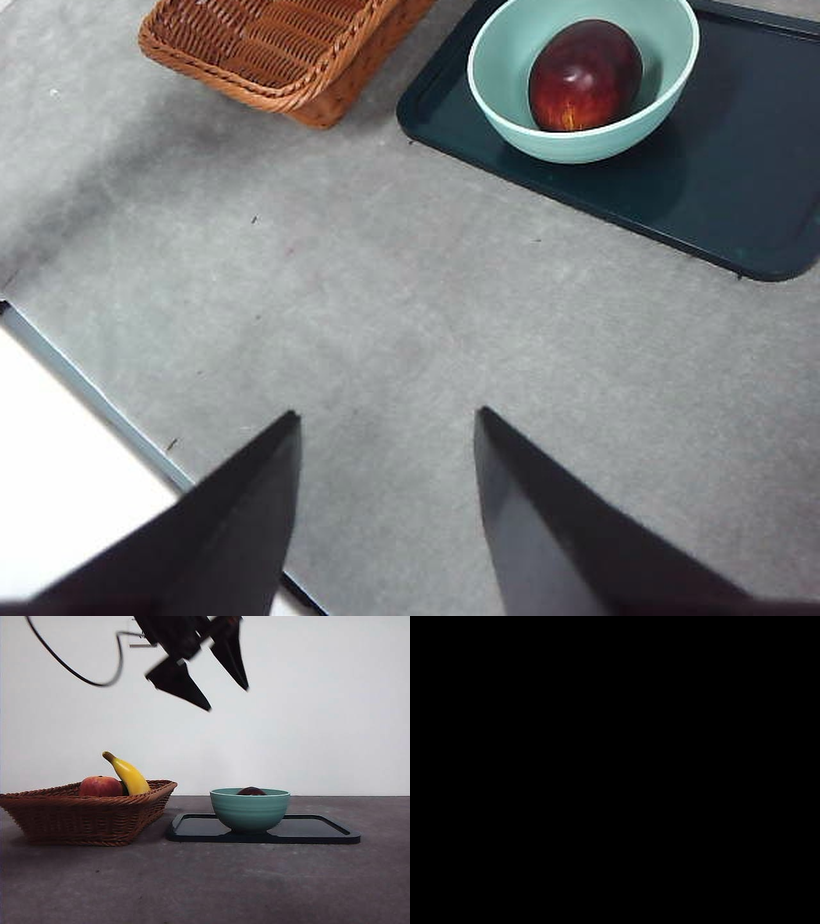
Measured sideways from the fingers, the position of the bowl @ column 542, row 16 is 95 millimetres to the right.
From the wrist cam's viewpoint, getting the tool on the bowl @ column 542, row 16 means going up.
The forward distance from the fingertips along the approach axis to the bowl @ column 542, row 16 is 311 millimetres.
